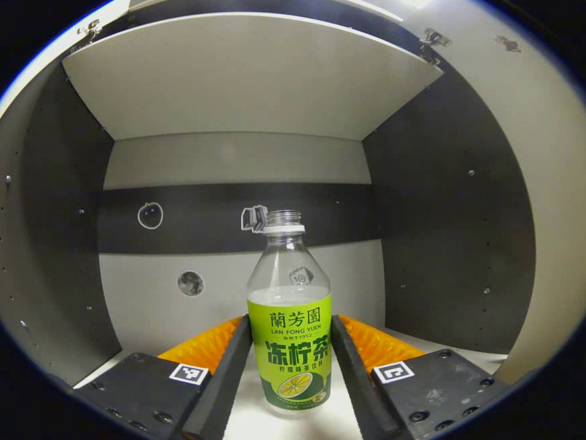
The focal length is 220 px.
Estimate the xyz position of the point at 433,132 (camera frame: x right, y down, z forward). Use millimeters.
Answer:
(199, -138, 235)

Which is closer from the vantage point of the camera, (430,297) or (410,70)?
(410,70)

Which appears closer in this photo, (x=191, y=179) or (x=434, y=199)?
(x=434, y=199)

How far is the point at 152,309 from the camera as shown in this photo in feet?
0.835

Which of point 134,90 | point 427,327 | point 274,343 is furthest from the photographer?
point 427,327

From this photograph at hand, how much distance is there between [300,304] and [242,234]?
0.215 metres

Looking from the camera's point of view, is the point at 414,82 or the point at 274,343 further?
the point at 414,82

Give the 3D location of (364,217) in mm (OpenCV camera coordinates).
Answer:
(128, -4, 374)

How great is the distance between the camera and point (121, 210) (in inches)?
10.41

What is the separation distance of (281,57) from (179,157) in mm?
235

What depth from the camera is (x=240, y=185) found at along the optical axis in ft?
1.069

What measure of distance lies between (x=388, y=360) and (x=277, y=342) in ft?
0.222

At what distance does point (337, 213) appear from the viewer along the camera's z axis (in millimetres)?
361

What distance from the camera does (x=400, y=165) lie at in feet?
1.030

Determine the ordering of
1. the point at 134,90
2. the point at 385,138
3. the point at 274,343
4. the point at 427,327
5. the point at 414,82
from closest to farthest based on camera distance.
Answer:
the point at 274,343 < the point at 134,90 < the point at 414,82 < the point at 427,327 < the point at 385,138

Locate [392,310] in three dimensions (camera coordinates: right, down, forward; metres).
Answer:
(0.185, 0.191, 0.338)

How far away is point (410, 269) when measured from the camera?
305 millimetres

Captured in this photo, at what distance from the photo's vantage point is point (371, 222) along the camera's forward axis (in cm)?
37.7

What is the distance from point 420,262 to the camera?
11.14 inches

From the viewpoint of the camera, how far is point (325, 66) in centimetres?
20.3

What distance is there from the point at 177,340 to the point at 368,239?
38.2 cm

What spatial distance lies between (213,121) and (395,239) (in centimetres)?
37.9

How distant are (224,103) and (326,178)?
8.70 inches
